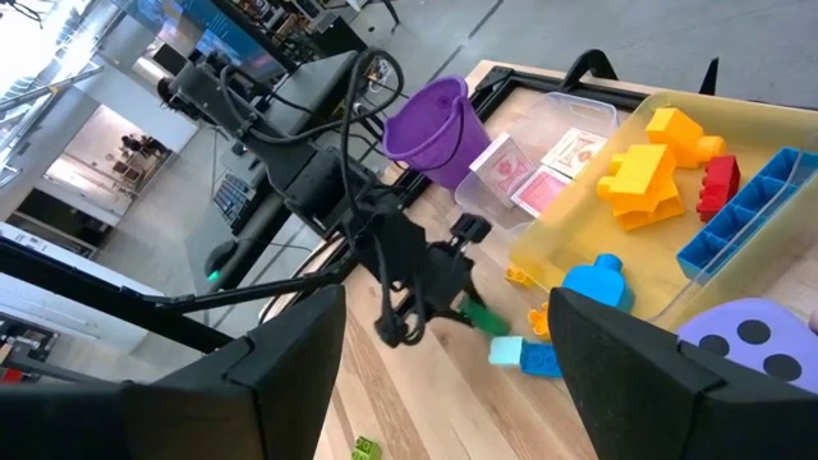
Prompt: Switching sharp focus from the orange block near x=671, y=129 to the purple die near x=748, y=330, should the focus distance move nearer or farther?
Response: Nearer

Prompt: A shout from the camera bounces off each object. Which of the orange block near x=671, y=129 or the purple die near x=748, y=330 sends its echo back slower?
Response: The orange block

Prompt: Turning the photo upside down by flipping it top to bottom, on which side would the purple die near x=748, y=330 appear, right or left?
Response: Right

